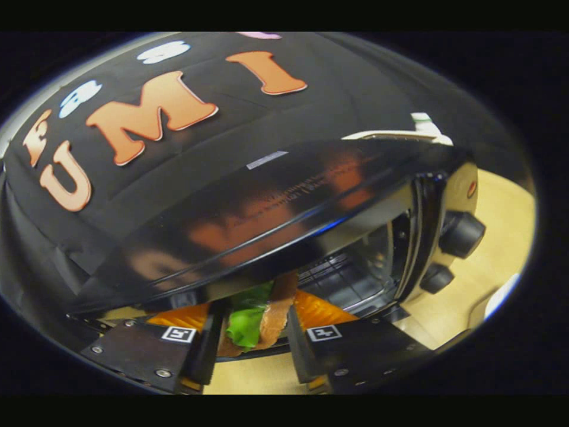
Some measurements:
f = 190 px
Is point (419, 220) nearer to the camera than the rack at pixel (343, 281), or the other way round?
point (419, 220)
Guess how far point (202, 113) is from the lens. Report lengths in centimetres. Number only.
40.7
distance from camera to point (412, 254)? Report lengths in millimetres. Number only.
92
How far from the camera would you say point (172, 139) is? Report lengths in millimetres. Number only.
414
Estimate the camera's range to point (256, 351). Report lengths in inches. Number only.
6.3
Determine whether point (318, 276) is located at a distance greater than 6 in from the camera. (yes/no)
Yes
